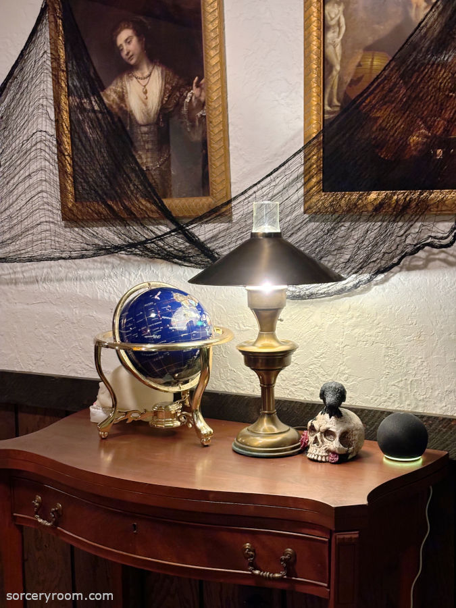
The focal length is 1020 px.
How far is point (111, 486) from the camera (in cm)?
194.7
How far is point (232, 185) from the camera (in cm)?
227.8
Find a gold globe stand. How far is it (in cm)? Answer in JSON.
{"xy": [184, 387], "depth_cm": 214.0}
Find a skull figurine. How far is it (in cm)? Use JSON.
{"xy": [334, 429], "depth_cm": 196.4}
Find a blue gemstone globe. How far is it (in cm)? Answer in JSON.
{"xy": [163, 328], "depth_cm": 207.2}
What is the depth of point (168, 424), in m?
2.160
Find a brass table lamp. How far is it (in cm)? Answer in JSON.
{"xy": [265, 305], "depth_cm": 201.5}
